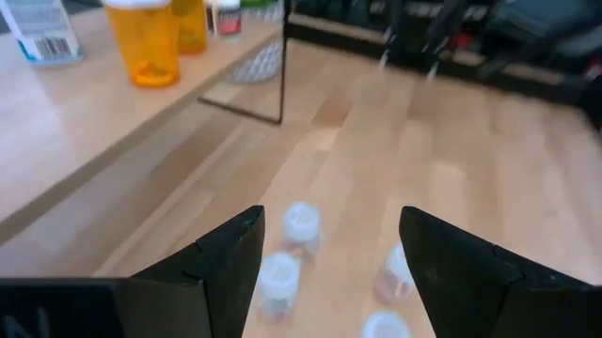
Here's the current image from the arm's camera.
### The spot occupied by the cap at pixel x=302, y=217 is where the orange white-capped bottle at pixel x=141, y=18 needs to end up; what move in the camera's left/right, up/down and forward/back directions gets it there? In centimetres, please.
Right: 10.6 cm, down: 14.1 cm, forward: 7.0 cm.

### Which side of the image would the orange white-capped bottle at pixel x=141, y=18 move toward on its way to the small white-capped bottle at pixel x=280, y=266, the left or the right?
Right.

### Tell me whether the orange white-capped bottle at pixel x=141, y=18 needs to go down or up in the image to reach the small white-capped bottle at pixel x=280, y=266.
Down.

